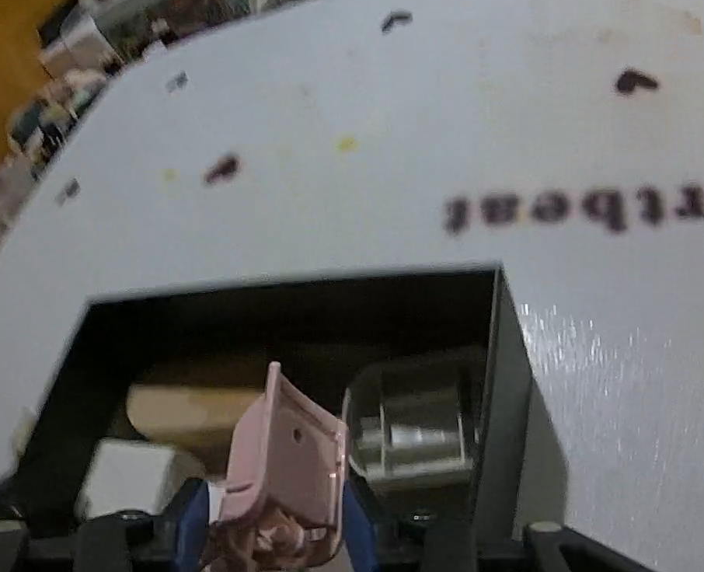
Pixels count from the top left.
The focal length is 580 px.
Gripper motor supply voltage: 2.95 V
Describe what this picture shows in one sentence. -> A gripper with blue-tipped fingers holds a small pink plastic piece over a dark open box containing a few objects, on a white surface with printed lettering and small dark marks.
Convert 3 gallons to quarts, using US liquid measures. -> Three US gallons is 12 quarts.
What's the depth to the box @ (509, 368) (centimetres)? -> 17.8
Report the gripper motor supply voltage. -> 2.95 V
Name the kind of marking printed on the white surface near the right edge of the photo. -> Dark, upside-down lettering
Estimate the camera's range to the spot at (143, 312). Measure in centimetres. -> 25.9
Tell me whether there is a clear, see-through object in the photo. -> Yes, there is.
